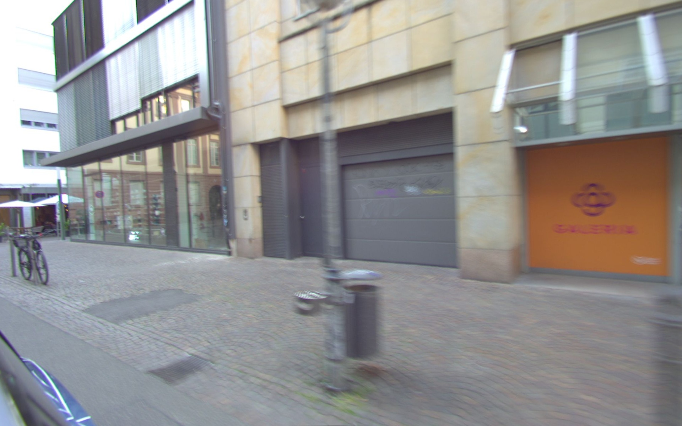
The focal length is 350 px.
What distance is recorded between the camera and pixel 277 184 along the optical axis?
9.49m

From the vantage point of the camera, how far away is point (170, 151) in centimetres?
1208

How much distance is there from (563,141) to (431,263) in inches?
128

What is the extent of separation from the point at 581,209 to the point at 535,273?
1351 mm

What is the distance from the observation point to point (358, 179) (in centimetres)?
848

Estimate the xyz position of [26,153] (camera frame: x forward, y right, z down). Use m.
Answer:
(25.55, -22.27, -4.12)

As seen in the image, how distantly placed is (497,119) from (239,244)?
7413 millimetres

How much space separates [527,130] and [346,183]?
408 centimetres

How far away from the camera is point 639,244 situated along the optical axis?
225 inches

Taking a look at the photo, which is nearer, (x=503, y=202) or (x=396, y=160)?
(x=503, y=202)

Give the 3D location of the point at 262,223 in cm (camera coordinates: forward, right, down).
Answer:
(994, -206, 32)

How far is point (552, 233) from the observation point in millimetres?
6433

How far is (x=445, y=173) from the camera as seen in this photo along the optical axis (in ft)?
23.8

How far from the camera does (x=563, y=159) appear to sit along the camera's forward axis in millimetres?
6290

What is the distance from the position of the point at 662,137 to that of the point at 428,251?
4155 millimetres

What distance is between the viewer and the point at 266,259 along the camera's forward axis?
977 centimetres

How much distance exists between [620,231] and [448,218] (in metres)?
2.78

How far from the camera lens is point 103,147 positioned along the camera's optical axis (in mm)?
13519

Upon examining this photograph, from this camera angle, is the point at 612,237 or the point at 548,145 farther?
the point at 548,145

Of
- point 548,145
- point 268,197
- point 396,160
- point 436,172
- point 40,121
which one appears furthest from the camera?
point 40,121

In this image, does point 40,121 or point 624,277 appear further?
point 40,121

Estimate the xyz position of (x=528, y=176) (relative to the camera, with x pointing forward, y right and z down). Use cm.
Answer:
(658, 357, -63)

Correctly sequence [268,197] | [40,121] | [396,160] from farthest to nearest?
[40,121]
[268,197]
[396,160]
